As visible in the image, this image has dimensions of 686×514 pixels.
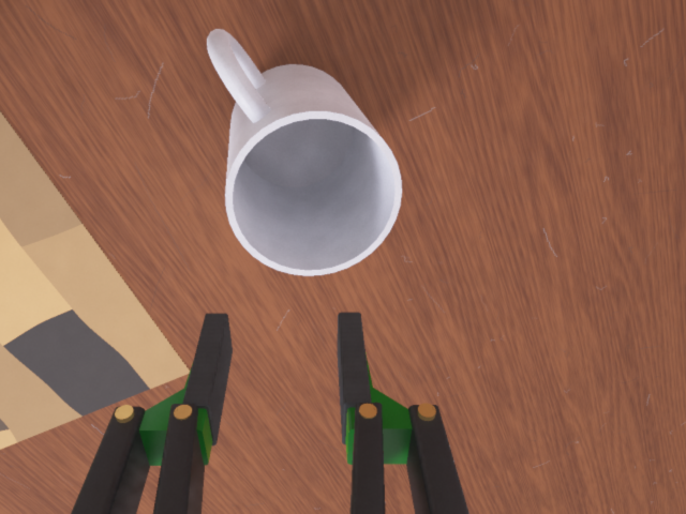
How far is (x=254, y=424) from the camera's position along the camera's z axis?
438 millimetres

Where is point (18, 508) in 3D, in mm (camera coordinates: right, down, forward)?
(-283, 219, 443)

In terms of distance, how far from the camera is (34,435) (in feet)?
1.328

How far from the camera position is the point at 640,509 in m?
0.591

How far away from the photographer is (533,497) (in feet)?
1.804

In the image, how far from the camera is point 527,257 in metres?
0.398

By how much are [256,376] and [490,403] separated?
20.8 centimetres

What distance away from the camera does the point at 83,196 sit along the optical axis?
0.319 m

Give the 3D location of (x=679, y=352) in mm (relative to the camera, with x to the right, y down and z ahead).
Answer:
(292, 84, 475)

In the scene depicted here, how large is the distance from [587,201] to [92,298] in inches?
13.90

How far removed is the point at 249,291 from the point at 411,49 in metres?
0.192

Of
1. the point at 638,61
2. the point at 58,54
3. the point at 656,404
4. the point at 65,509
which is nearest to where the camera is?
the point at 58,54

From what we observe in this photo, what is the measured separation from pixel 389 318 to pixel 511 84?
18.4 centimetres

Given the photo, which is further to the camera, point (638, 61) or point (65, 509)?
point (65, 509)

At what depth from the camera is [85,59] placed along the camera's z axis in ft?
0.924

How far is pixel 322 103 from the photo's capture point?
0.729 ft

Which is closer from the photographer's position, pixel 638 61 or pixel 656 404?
pixel 638 61

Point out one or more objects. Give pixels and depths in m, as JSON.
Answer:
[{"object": "mug", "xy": [302, 167], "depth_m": 0.329}]
